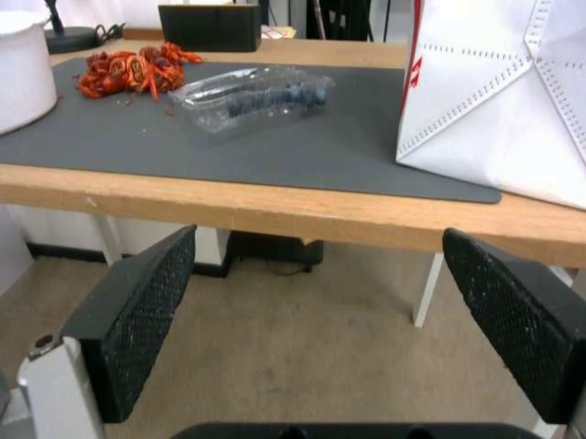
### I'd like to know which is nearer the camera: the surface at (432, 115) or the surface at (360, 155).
the surface at (432, 115)

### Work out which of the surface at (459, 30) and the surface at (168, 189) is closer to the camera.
the surface at (459, 30)

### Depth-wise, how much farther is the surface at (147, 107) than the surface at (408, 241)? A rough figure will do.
0.19m

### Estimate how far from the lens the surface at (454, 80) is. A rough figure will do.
0.29m

